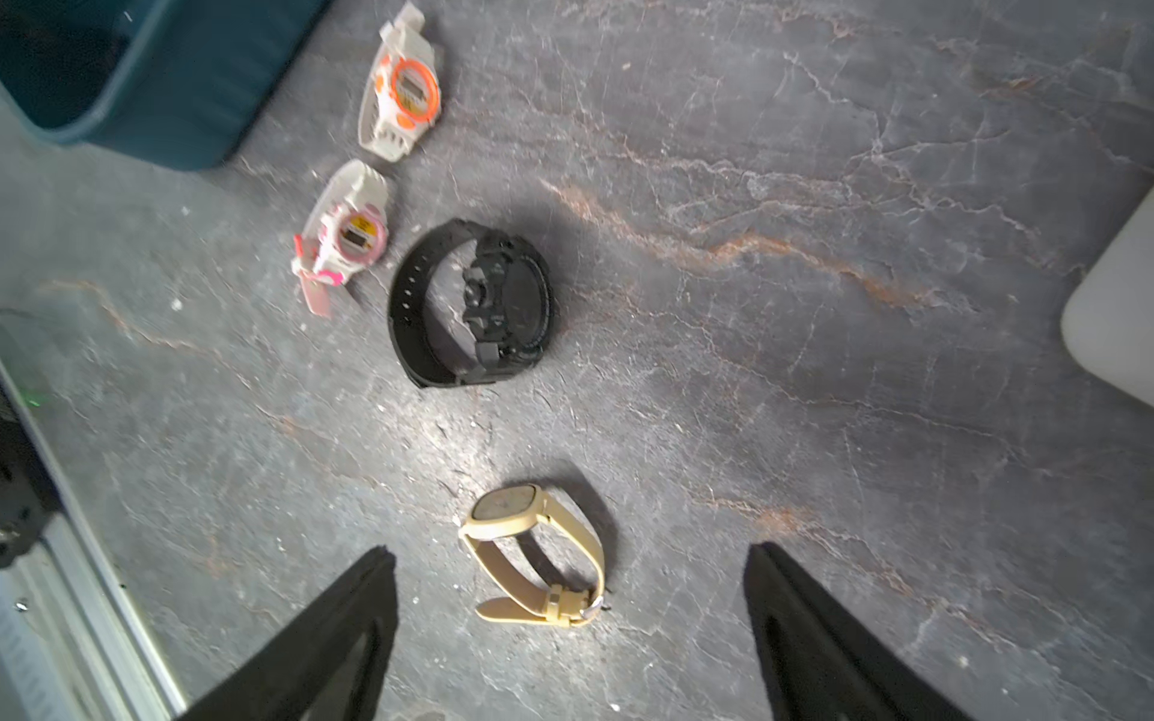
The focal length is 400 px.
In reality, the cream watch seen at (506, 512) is 0.054 m wide.
